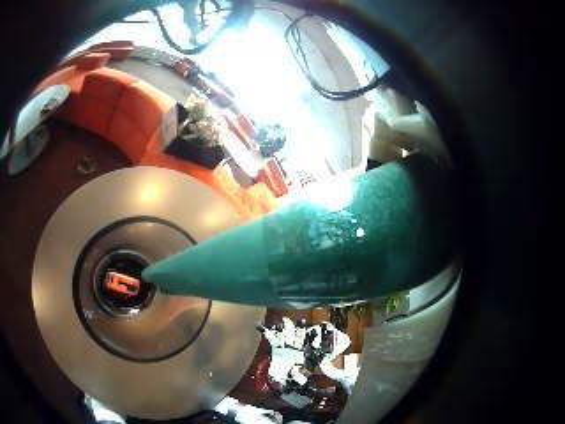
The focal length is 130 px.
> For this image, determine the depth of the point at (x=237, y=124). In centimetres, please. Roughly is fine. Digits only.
264
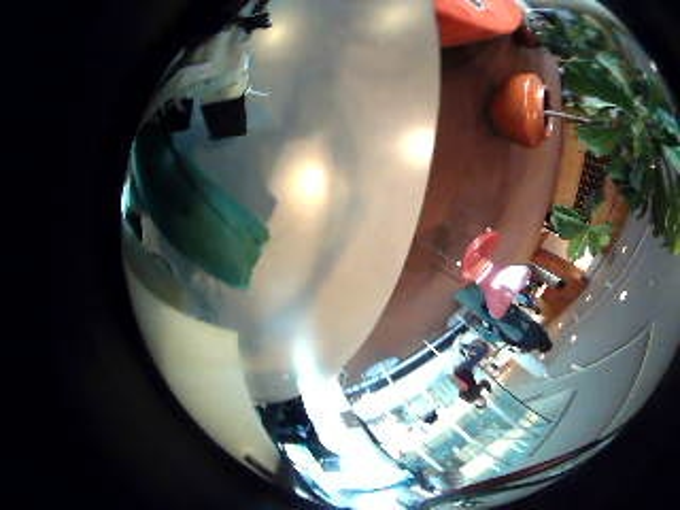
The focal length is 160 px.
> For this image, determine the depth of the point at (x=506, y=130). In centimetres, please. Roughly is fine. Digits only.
109
